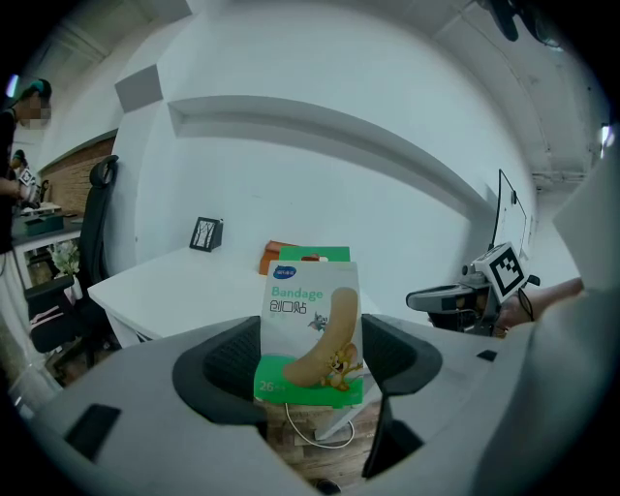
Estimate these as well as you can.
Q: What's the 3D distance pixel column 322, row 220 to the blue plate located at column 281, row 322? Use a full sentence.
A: I'd need a view that shows the blue plate, and this one doesn't.
Q: Guess how far the small package located at column 310, row 325 is from the lens. Tell me briefly.
A: It's about 9.4 cm away.
Q: how far is pixel column 404, row 209 from pixel column 397, row 229 in real life
Tell me briefly.
A: Close to 14.7 cm.
